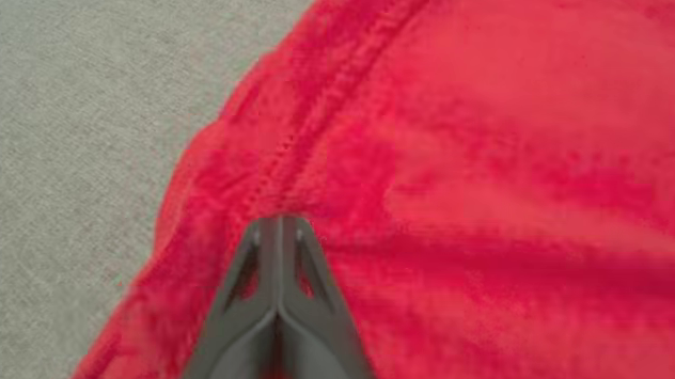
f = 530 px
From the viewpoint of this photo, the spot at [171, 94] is 8 in away.
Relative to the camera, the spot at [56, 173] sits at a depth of 7 in.
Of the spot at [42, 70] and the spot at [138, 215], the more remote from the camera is the spot at [42, 70].
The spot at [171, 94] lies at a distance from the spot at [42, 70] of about 3 in.
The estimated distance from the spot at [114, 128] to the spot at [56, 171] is 1 in.
